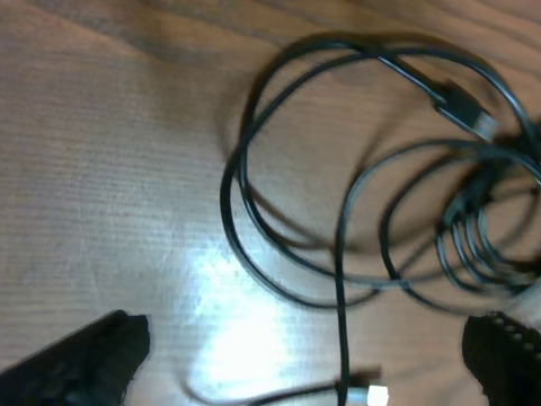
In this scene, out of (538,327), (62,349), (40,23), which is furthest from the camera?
(538,327)

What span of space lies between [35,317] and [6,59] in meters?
0.129

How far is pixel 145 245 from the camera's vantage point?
20.3cm

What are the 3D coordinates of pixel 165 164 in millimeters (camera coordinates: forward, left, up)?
(190, 52, 20)

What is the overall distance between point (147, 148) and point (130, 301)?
0.087m

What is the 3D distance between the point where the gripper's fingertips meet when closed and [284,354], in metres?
0.160

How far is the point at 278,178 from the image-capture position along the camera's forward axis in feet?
0.660

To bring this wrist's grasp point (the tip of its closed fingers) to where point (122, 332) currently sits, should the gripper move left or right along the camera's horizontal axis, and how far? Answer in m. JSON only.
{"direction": "left", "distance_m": 0.045}

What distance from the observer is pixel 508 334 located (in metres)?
0.078

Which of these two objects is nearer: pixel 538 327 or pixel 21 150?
pixel 21 150

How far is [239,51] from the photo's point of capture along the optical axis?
178 mm

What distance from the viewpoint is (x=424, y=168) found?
0.696ft

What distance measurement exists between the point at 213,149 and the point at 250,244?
5.8cm

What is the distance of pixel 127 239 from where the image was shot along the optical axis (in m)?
0.200

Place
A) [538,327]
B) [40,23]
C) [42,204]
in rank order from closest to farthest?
[40,23], [42,204], [538,327]

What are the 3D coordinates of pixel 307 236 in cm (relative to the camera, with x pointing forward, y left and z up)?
(21.5, -2.2, -2.0)

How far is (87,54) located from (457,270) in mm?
247

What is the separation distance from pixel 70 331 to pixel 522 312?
311mm

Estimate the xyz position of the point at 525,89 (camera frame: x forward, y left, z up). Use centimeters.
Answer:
(20.5, -15.4, 6.9)

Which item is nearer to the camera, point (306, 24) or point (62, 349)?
point (62, 349)

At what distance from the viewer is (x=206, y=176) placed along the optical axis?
0.641ft

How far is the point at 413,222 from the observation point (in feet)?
0.732

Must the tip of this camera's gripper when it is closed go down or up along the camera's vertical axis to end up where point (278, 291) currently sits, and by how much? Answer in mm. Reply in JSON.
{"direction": "down", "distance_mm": 20}

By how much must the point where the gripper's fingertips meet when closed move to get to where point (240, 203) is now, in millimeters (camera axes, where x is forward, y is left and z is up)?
(108, 25, 34)

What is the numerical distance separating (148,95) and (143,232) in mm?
70

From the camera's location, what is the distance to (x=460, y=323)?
257 mm

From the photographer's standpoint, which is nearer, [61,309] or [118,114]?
[118,114]
